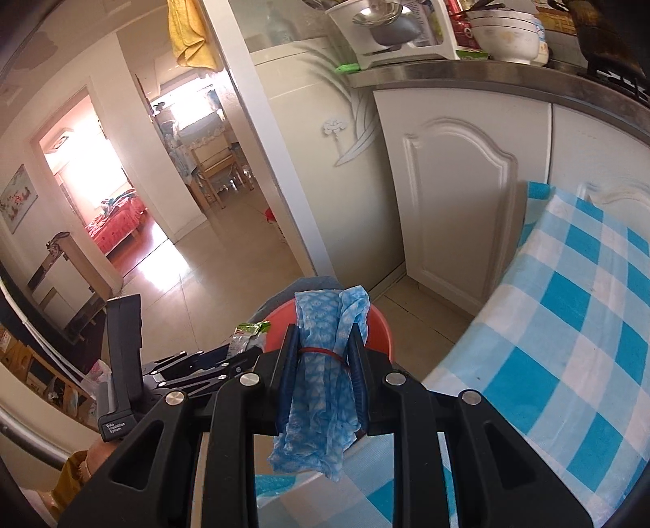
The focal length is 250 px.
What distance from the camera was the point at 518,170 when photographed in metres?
0.322

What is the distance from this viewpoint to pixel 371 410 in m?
0.067

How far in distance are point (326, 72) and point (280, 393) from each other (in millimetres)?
662

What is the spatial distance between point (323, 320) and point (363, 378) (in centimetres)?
4.8

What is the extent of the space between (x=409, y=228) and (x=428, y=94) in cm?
40.4

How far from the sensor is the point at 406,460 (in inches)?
1.74

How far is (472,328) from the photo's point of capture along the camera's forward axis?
0.195 m

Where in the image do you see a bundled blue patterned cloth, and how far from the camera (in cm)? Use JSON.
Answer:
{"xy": [320, 390], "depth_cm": 9.9}

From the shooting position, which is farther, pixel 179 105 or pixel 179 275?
pixel 179 105

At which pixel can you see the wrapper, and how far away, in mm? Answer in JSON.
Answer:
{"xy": [248, 334], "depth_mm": 259}

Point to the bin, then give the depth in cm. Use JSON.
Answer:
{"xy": [380, 325], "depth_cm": 32.0}

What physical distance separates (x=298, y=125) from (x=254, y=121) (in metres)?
0.127

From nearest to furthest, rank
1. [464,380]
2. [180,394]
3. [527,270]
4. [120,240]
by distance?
[180,394] < [464,380] < [527,270] < [120,240]

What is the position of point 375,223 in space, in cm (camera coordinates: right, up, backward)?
(16.1, 15.1, -80.6)

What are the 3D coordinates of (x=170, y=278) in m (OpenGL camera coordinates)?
(-1.222, -0.074, -1.687)

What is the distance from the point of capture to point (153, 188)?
1824 millimetres

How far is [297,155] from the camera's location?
1.832 ft

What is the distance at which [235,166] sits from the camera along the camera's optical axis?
2364 millimetres

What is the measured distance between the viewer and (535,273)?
19.6 cm

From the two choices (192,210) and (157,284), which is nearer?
(157,284)
